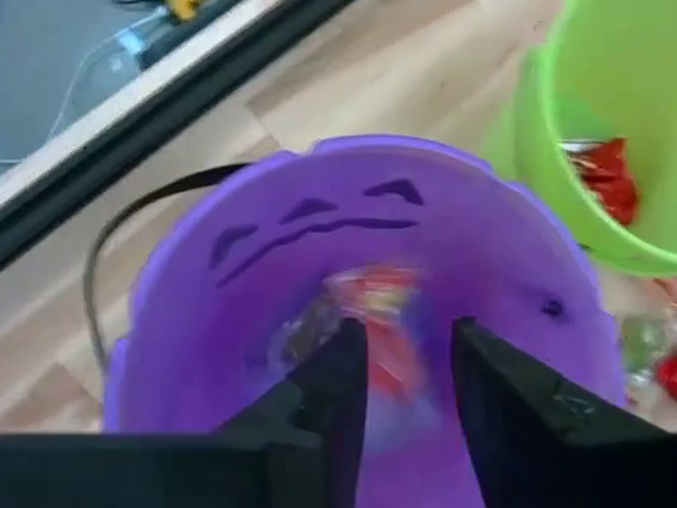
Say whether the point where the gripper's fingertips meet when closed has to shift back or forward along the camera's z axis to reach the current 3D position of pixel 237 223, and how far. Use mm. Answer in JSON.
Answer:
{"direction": "forward", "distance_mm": 69}

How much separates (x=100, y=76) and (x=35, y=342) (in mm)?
1037

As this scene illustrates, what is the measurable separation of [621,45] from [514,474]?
0.921 feet

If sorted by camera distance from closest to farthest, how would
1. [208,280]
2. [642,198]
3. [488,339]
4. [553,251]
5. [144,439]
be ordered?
[144,439] → [488,339] → [553,251] → [208,280] → [642,198]

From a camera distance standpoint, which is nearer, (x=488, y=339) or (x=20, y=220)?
(x=488, y=339)

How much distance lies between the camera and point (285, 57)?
0.962 ft

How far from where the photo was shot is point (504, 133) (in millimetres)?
273

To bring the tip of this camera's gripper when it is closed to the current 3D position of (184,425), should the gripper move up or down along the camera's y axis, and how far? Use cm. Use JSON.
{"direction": "down", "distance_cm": 5.2}

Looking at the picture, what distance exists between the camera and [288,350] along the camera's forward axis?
0.27m

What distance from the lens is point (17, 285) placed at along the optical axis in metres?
0.27

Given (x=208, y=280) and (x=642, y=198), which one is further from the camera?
(x=642, y=198)

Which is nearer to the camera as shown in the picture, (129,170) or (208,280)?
(208,280)

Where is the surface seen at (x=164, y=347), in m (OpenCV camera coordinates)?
(-0.064, 0.035, 0.172)

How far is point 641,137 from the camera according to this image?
0.912 feet

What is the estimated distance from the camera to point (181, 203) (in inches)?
10.97

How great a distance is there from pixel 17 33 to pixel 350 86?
3.841 feet

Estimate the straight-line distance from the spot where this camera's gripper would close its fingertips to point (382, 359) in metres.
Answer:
0.17

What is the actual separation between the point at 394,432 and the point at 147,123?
230mm

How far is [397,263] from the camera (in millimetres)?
263

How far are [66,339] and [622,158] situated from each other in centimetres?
35.7

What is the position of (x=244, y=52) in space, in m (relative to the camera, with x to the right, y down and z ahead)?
(-0.056, -0.121, 0.280)

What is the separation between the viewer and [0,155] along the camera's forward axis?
3.522 ft

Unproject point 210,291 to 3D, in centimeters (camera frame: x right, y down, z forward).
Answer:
(-5.7, 1.7, 21.0)

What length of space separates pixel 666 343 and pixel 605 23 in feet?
0.70

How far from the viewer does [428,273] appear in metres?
0.26

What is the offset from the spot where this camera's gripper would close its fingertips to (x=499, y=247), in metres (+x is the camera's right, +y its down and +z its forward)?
(0.052, -0.023, 0.083)

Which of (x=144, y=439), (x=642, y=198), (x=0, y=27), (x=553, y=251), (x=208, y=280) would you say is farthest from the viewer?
(x=0, y=27)
